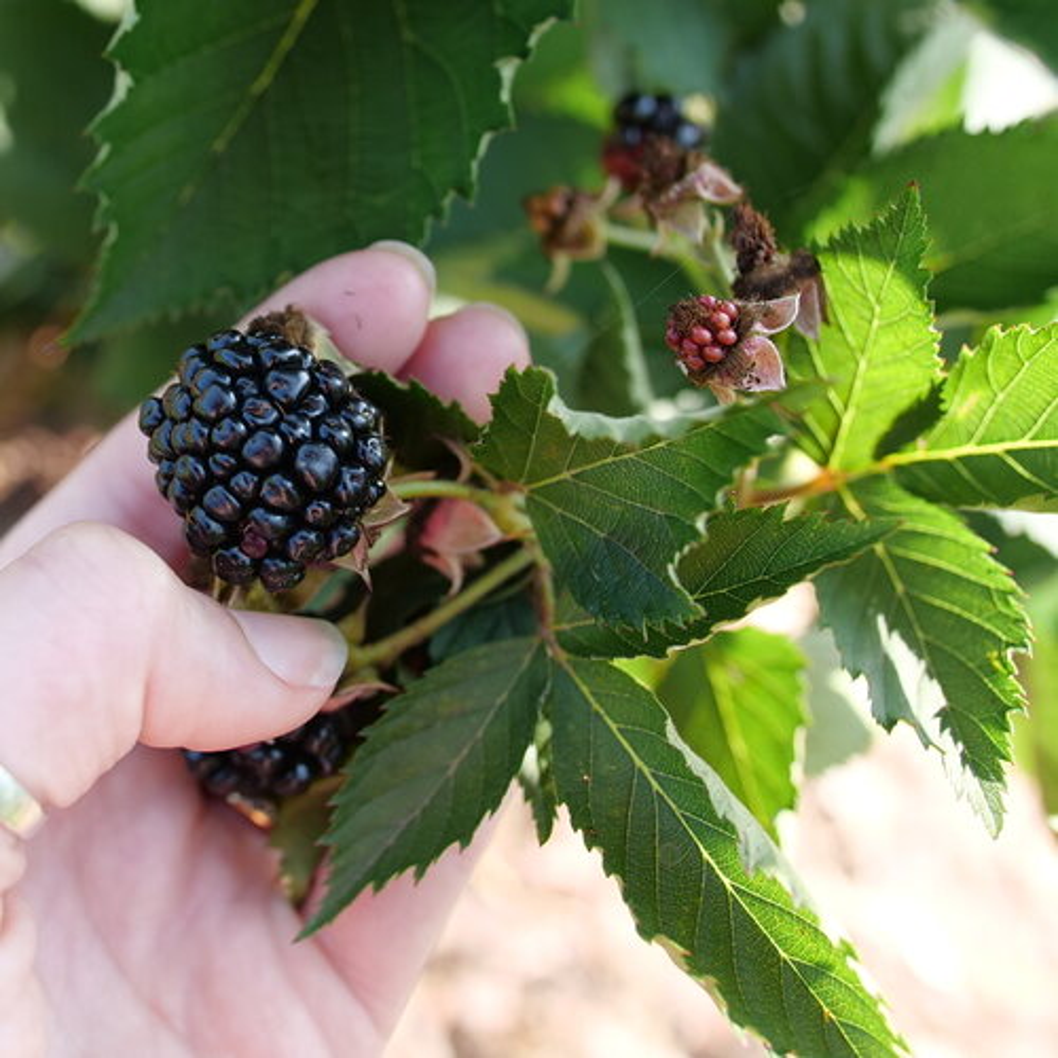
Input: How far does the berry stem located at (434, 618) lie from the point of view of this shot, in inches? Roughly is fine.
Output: 9
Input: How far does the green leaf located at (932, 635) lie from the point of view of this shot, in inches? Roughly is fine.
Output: 8
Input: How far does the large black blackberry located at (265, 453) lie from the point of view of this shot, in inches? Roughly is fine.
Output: 7
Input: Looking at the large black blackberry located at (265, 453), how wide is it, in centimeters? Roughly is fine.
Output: 2
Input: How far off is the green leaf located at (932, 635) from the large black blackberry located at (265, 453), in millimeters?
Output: 73
